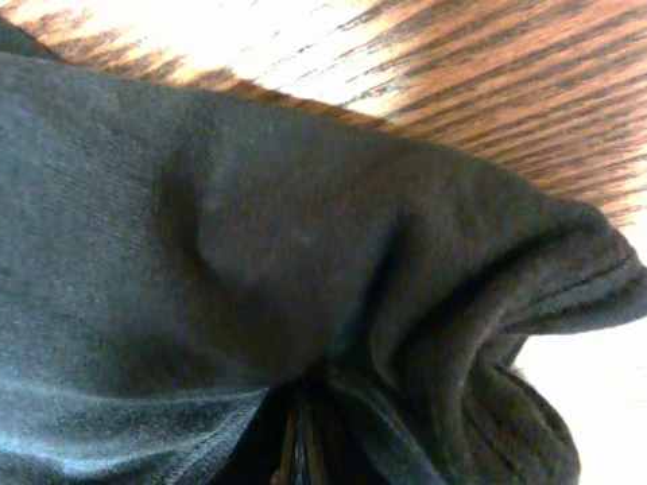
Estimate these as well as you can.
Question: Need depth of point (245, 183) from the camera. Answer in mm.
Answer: About 76 millimeters.

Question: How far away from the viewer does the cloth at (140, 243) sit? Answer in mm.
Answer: About 76 millimeters.

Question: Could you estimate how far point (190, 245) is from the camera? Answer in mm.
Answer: About 79 millimeters.

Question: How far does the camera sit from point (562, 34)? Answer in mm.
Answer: About 65 millimeters.

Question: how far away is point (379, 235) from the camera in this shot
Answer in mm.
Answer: About 80 millimeters.

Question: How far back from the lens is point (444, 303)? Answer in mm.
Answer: About 83 millimeters.

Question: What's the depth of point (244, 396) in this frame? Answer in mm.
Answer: About 93 millimeters.

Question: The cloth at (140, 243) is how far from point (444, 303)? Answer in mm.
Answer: About 57 millimeters.

